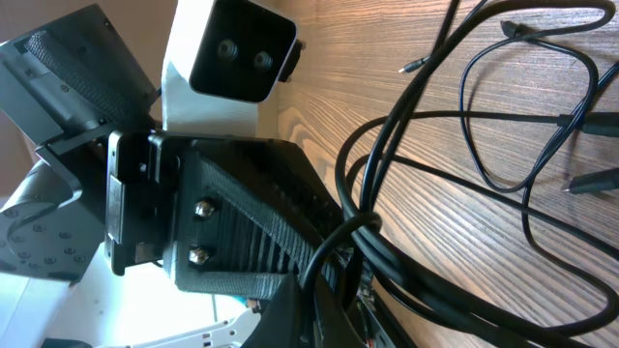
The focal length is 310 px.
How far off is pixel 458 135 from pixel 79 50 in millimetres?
279

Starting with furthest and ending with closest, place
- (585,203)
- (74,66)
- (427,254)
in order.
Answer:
(427,254)
(585,203)
(74,66)

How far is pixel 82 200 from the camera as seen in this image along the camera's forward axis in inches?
7.38

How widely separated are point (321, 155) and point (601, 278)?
43.6 cm

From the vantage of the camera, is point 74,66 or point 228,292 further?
point 74,66

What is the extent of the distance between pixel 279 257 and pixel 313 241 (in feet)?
0.055

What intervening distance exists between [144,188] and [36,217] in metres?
0.110

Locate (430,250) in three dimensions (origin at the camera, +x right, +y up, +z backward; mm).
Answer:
(130, -81, -326)

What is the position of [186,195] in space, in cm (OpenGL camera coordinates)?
(-4.7, -0.9, -12.4)

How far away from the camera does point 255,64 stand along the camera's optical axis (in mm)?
137

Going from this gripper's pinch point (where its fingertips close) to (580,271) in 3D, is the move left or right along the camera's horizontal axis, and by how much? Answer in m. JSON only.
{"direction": "right", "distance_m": 0.173}

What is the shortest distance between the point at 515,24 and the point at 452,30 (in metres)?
0.060

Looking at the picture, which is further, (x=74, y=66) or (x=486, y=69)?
(x=486, y=69)

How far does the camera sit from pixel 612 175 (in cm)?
17.4

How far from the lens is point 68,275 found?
21.2cm

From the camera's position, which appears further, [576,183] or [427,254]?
[427,254]

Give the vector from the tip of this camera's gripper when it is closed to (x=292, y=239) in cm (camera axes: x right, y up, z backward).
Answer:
(-0.4, 1.3, -0.9)

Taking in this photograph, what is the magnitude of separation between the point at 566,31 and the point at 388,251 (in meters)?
0.199

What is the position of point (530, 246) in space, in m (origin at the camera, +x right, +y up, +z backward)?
(0.162, -0.053, -0.224)

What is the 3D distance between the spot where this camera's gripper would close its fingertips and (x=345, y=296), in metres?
0.015

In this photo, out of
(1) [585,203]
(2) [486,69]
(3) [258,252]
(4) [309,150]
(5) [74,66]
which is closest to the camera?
(3) [258,252]

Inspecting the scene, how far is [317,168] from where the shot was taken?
1.994 ft

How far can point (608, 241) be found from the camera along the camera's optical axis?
18.1 centimetres

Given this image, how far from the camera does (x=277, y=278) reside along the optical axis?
0.111 meters

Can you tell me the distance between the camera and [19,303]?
215 millimetres

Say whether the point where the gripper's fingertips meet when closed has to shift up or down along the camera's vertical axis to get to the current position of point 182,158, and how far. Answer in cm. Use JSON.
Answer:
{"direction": "up", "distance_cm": 4.1}

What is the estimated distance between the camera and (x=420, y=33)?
306mm
